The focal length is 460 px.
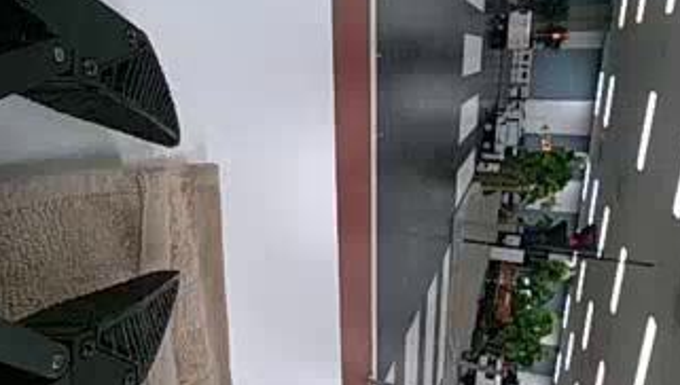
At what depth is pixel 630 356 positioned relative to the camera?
676.5 centimetres

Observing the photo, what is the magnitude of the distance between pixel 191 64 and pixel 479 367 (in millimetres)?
7785

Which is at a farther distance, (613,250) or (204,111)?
(613,250)

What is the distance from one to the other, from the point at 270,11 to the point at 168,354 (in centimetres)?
21.0

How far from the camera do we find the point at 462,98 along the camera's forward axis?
644.2 centimetres

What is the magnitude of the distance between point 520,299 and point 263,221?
12.528m

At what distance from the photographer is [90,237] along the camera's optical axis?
0.180 m

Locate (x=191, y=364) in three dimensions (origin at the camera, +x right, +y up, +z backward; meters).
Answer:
(-0.079, -0.093, -0.242)

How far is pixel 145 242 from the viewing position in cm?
20.5

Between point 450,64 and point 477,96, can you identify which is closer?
point 450,64

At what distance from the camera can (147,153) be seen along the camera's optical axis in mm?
213

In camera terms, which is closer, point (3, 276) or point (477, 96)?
point (3, 276)

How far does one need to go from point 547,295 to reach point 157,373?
13589mm

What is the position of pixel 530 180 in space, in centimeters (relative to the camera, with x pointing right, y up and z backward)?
(354.3, 21.4, -850.8)

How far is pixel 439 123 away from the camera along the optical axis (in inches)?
200.23

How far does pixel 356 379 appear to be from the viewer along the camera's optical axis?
129.81 inches

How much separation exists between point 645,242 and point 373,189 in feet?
18.612

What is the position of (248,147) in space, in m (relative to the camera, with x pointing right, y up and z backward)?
(-0.056, 0.028, -0.285)

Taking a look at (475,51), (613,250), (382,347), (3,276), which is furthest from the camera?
(613,250)

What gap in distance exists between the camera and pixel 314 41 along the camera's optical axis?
34.9 centimetres

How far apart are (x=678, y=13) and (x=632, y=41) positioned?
333.5 cm

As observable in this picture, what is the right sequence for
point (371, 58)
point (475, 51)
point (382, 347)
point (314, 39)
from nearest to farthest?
1. point (314, 39)
2. point (371, 58)
3. point (382, 347)
4. point (475, 51)

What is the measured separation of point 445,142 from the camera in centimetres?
552.8
